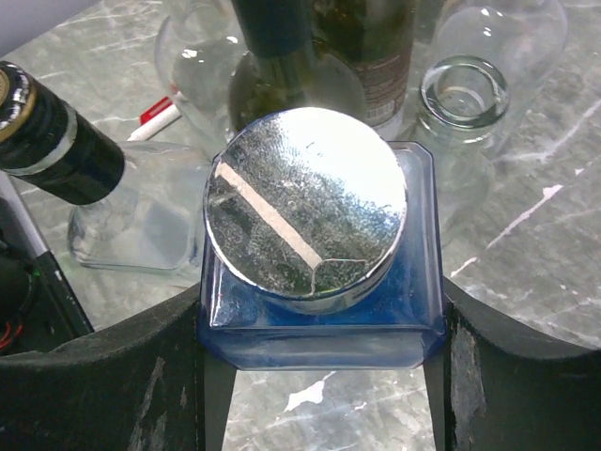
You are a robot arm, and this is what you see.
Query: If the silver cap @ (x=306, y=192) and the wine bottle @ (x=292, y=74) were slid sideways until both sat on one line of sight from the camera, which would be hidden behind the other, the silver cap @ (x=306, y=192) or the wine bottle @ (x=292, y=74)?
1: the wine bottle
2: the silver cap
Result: 1
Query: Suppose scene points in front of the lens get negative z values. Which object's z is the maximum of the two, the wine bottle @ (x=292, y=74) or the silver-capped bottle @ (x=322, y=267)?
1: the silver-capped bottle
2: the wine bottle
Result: 1
